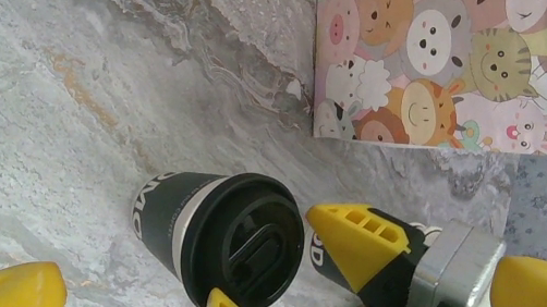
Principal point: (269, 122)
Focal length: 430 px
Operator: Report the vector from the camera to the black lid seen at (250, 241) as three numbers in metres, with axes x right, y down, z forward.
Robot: (-0.011, 0.068, 0.247)
